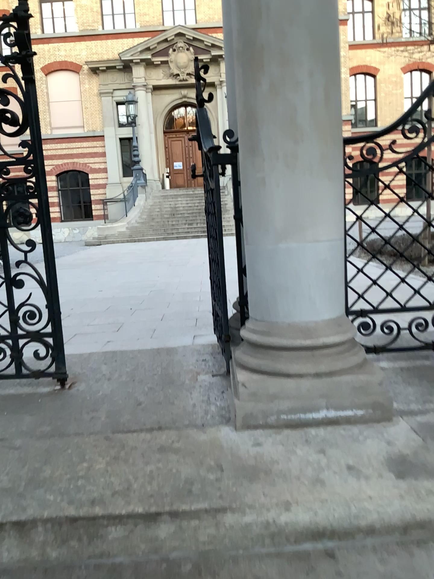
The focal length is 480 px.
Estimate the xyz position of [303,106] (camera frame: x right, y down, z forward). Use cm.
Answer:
(30, -62, 168)

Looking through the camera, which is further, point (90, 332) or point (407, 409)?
point (90, 332)

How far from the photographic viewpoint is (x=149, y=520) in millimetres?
1294

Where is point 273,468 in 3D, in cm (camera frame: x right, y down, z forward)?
(18, 57, 148)

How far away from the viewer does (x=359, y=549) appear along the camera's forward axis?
126 centimetres

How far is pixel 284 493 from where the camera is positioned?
136cm

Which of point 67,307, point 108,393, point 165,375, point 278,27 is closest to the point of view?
point 278,27

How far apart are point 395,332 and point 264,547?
145 cm

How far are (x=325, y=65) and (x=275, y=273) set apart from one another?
76cm

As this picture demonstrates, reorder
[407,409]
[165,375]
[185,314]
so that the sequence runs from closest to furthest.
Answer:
[407,409], [165,375], [185,314]

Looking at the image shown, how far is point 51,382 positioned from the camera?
2348 mm

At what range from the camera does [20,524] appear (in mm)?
1288

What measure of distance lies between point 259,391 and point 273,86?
1.09m

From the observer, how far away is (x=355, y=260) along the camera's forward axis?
231cm

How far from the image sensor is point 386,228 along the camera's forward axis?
2.30m

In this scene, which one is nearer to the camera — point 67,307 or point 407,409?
point 407,409

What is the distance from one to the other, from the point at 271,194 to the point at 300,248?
222 mm

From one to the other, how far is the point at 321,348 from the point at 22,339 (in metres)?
1.45

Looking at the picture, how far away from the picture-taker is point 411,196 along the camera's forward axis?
226 cm

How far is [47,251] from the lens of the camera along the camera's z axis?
225 centimetres

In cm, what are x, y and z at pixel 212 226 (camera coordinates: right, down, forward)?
(-2, -27, 229)

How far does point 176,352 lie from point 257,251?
1.29 metres

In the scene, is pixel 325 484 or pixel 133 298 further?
pixel 133 298
